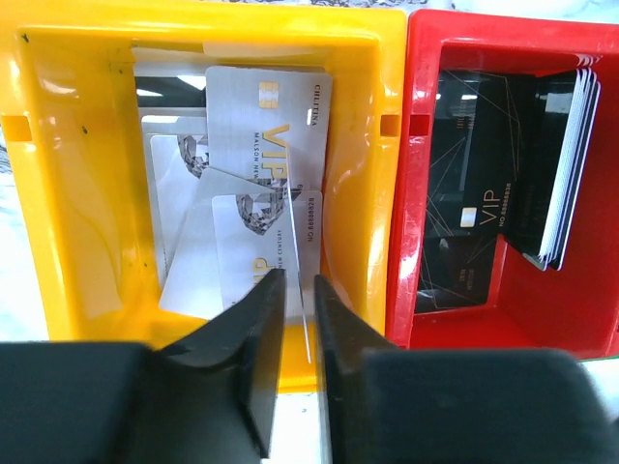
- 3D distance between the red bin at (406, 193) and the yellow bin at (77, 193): 0.113 meters
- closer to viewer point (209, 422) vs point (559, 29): point (209, 422)
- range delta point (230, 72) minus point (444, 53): 0.026 meters
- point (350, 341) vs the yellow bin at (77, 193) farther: the yellow bin at (77, 193)
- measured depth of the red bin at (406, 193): 0.133 meters
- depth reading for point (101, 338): 0.146 meters
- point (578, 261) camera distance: 0.187 meters
